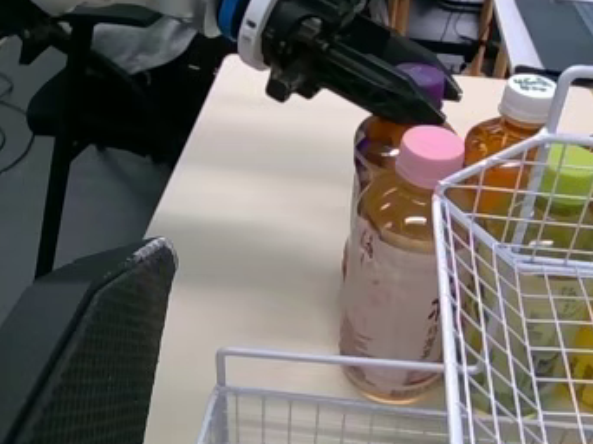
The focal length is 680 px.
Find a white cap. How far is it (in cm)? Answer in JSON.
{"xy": [529, 92], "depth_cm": 34.8}
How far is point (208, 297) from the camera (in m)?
0.409
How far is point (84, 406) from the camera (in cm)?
6.8
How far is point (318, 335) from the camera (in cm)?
39.4
